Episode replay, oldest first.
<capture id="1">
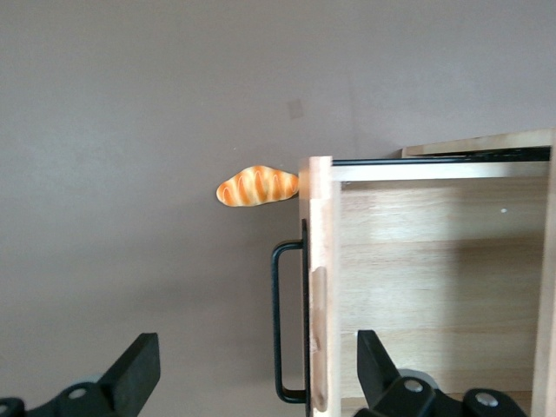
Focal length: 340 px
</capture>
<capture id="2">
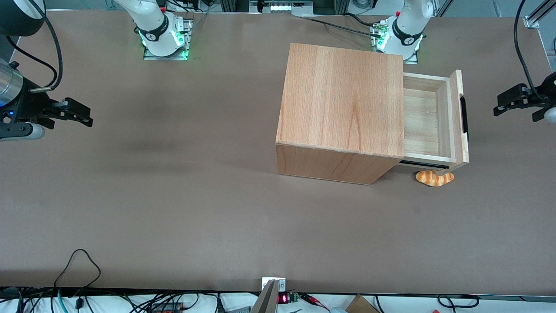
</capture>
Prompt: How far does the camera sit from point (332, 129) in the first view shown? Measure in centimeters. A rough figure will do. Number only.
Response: 56

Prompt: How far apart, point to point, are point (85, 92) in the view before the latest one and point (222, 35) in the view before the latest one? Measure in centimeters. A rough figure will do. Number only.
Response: 24

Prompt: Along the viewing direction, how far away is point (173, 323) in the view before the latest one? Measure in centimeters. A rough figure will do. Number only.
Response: 60

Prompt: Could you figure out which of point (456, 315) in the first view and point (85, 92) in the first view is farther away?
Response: point (85, 92) in the first view

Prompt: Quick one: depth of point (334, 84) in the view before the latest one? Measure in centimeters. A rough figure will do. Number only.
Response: 55

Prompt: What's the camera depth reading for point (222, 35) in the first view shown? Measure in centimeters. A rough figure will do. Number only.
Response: 54

